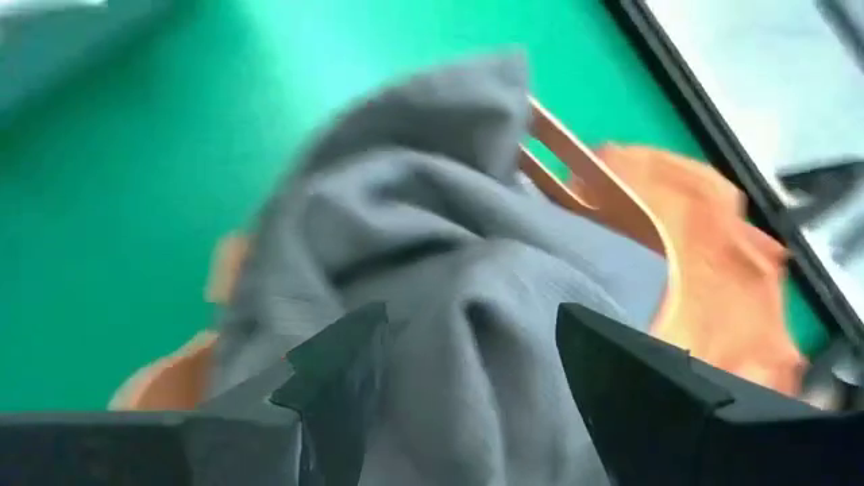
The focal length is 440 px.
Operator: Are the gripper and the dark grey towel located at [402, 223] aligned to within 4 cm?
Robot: Yes
